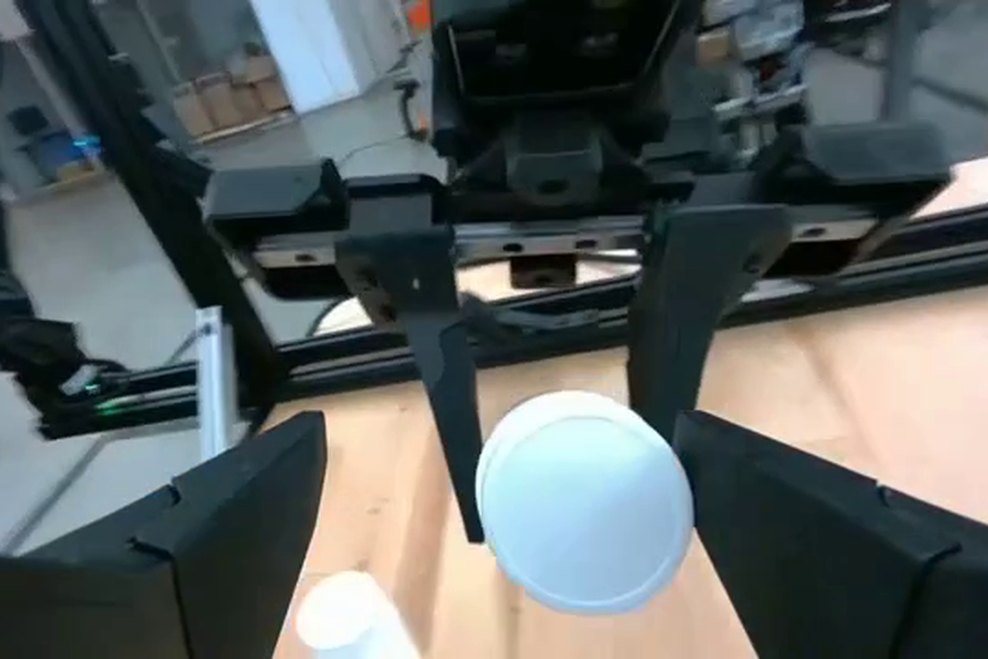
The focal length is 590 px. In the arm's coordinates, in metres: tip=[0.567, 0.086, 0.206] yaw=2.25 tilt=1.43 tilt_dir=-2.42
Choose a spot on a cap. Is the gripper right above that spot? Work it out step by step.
Cap: pixel (586, 498)
Going straight down, the gripper lands at: (496, 431)
Gap right in the image ≈ 0.013 m
Gap up in the image ≈ -0.014 m
Image right, in the arm's axes = (cos(yaw), sin(yaw)) = (cos(2.25), sin(2.25)) = (-0.628, 0.778)
Image up, in the arm's axes = (-sin(yaw), cos(yaw)) = (-0.778, -0.628)
Move = gap right * image right + gap up * image up = 0.013 * (-0.628, 0.778) + (-0.014) * (-0.778, -0.628) = (0.003, 0.019) m
New position = tip + move = (0.567, 0.086) + (0.003, 0.019) = (0.570, 0.105) m
Length of the move = sqrt(0.003^2 + 0.019^2) = 0.019 m
Lined up (within 0.02 m)? 0.019 < 0.02, so yes
